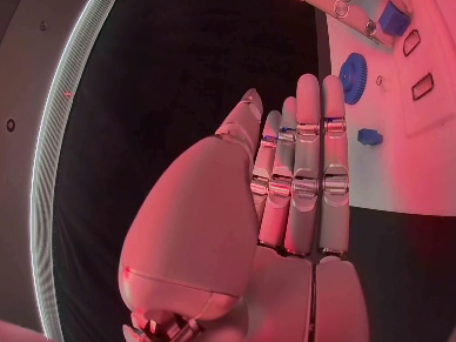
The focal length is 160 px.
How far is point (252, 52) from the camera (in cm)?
65.5
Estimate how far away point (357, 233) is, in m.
0.15
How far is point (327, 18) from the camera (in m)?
0.28
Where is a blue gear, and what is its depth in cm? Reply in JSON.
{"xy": [351, 79], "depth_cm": 17.5}
